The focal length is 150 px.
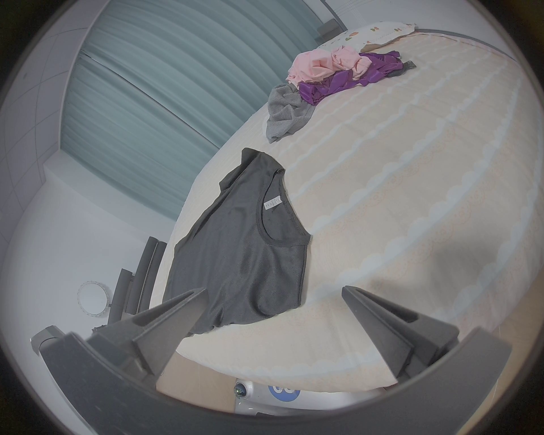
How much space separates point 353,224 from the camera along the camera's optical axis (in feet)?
0.51

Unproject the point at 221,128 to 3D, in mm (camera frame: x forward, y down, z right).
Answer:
(1391, -956, -546)

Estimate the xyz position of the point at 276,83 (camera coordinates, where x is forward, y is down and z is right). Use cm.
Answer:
(111.1, -128.7, 3.6)

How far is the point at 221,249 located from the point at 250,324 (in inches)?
7.11

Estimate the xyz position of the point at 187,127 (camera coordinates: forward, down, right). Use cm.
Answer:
(132.1, -98.0, -93.6)

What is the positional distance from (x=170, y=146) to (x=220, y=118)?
28.73 inches

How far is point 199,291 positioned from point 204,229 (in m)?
0.41

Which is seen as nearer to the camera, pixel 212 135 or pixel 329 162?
pixel 329 162

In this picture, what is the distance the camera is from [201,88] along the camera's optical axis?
1.05 m

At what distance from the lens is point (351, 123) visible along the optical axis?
0.23 m

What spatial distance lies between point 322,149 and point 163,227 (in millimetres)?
2806

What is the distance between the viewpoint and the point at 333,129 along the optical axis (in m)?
0.26

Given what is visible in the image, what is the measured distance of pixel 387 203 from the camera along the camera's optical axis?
0.443 feet

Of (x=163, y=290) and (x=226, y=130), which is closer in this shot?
(x=163, y=290)

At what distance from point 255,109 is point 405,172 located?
5.226ft

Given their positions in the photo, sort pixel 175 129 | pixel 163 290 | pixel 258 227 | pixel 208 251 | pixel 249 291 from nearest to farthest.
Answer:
pixel 249 291 < pixel 258 227 < pixel 208 251 < pixel 163 290 < pixel 175 129

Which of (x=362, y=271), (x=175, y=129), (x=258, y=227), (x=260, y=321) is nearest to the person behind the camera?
(x=362, y=271)

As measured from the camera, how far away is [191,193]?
1.14m

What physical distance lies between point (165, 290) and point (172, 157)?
171.4cm

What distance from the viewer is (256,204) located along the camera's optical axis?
304 millimetres

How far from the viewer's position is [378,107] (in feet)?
0.64

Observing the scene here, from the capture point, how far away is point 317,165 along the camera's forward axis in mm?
242

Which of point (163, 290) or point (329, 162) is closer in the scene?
point (329, 162)
